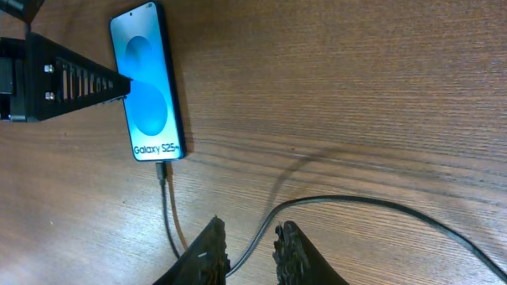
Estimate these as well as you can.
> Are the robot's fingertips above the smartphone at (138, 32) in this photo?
no
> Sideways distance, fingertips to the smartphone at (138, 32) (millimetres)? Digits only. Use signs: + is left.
+120
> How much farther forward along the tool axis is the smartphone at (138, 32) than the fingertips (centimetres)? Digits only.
22.1
